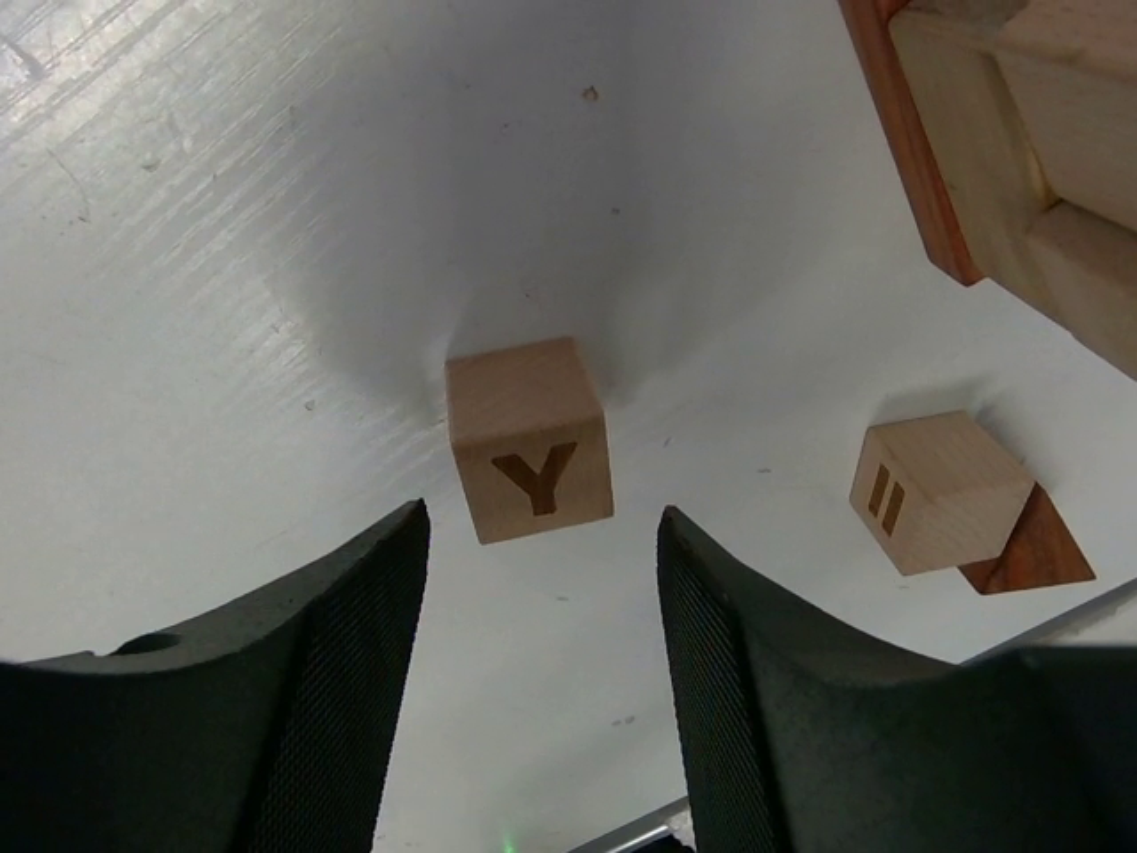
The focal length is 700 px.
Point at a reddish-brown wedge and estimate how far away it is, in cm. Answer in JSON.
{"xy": [1036, 555], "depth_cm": 19.4}
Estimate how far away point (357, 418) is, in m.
0.16
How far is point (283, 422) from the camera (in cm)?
15.6
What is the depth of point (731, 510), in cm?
20.3
